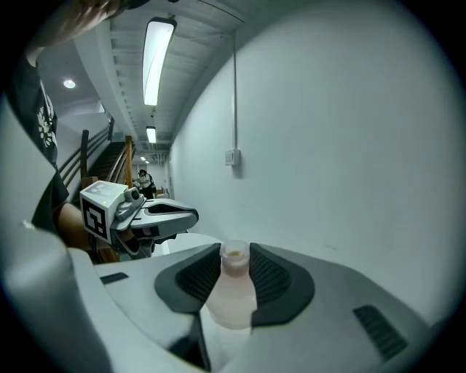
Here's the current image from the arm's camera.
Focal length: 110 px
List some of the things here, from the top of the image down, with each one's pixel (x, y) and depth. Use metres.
- fluorescent ceiling light: [151, 131], 2.014 m
- white wall switch box: [232, 157], 0.586 m

